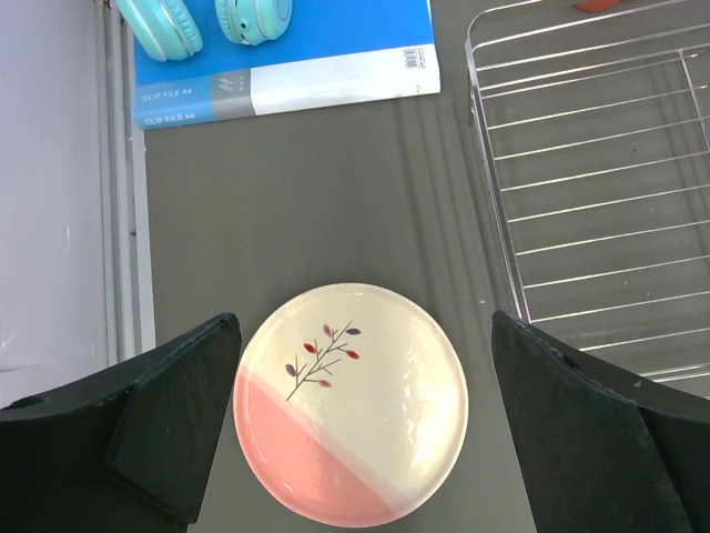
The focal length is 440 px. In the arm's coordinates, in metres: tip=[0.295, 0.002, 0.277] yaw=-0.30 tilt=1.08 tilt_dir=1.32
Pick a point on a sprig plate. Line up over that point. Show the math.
Sprig plate: pixel (353, 400)
Where the gripper would land: (390, 346)
Gap right in the image ≈ -0.033 m
Gap up in the image ≈ -0.048 m
Image right, in the arm's axes = (cos(yaw), sin(yaw)) = (cos(-0.30), sin(-0.30)) = (0.955, -0.296)
Image up, in the arm's axes = (-sin(yaw), cos(yaw)) = (0.296, 0.955)
Move = gap right × image right + gap up × image up = -0.033 × (0.955, -0.296) + (-0.048) × (0.296, 0.955) = (-0.046, -0.036) m
Goal = tip + move = (0.295, 0.002) + (-0.046, -0.036) = (0.249, -0.034) m
Distance to move = √((-0.046)² + (-0.036)²) = 0.058 m
Lined up before moving (within 0.02 m)? 0.058 ≥ 0.02, so no
